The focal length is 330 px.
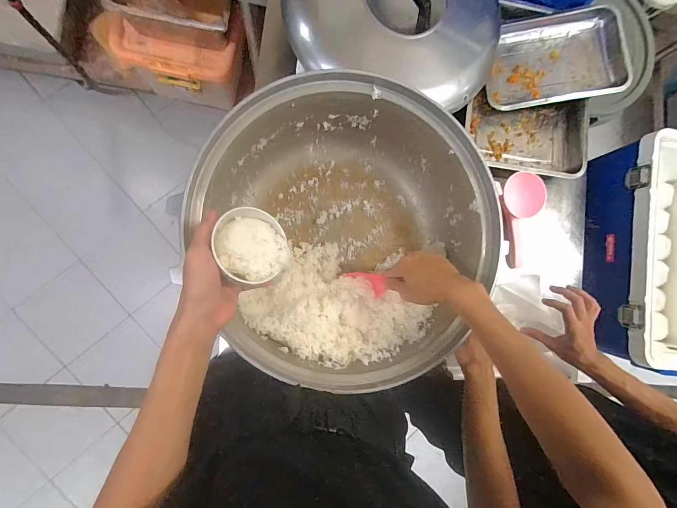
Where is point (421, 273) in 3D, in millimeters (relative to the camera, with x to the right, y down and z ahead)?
(123, 30, 490)

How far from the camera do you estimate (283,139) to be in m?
0.64

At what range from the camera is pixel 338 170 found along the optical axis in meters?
0.67

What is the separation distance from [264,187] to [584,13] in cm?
81.3

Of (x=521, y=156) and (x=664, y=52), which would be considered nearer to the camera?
(x=521, y=156)

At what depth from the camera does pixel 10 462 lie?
4.418 ft

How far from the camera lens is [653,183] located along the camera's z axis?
0.69 metres

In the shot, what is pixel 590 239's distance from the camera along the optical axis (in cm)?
82.3

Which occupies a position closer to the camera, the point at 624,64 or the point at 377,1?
the point at 377,1

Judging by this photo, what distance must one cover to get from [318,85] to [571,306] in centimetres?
61.8

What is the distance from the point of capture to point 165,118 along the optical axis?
1.37 m

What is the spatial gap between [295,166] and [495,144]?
458mm

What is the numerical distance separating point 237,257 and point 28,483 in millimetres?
1823

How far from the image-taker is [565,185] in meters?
0.76

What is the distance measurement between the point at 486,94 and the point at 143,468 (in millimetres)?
878

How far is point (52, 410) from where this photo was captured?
54.60 inches

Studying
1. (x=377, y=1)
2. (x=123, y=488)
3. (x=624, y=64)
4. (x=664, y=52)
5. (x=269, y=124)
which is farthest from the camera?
(x=664, y=52)

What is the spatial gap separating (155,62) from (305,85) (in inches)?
33.83

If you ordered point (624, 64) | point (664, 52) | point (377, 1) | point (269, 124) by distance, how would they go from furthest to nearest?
point (664, 52)
point (624, 64)
point (377, 1)
point (269, 124)

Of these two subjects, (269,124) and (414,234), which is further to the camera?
(414,234)

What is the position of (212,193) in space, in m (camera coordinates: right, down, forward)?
(-0.189, -0.091, 0.493)

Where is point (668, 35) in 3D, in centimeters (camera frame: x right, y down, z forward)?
(145.7, -96.6, 145.0)

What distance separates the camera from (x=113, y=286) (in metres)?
1.39
